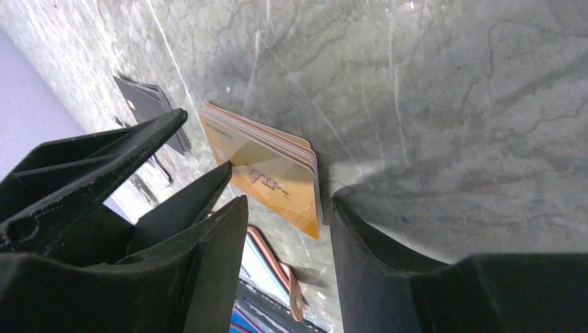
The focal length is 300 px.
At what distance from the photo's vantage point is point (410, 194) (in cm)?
11.3

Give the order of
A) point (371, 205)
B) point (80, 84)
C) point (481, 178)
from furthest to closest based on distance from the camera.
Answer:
point (80, 84) > point (371, 205) > point (481, 178)

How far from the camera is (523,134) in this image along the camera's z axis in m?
0.07

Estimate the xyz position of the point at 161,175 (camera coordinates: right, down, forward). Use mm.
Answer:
(-172, 13, 375)

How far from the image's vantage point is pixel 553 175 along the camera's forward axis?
75mm

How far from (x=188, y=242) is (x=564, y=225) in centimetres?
10.5

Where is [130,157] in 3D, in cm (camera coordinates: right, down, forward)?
(-7.8, -0.3, 13.7)

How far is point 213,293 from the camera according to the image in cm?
9.2

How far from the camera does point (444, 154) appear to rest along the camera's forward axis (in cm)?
9.3

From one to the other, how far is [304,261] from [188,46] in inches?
6.51

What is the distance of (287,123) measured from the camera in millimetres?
139

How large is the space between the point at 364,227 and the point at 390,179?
25mm

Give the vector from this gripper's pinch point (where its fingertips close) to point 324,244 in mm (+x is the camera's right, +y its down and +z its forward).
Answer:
(21, 31, 39)

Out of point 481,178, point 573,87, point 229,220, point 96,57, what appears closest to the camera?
point 573,87

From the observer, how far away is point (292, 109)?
130mm

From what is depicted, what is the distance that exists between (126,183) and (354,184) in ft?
1.83

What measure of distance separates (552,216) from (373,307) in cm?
5.8

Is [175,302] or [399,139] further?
[399,139]

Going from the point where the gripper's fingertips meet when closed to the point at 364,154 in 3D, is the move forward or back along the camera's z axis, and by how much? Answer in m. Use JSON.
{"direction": "back", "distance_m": 0.033}

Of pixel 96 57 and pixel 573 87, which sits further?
pixel 96 57

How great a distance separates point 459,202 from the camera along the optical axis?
0.327 feet

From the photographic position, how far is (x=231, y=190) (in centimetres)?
24.2

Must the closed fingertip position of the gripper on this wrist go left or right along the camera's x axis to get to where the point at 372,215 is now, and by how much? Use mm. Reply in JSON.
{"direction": "right", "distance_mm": 38}

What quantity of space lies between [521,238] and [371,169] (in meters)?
0.05

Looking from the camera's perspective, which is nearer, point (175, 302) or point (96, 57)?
point (175, 302)

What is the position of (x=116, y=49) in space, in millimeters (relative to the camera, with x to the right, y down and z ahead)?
(-145, -91, 236)

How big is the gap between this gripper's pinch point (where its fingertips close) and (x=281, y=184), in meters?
0.01
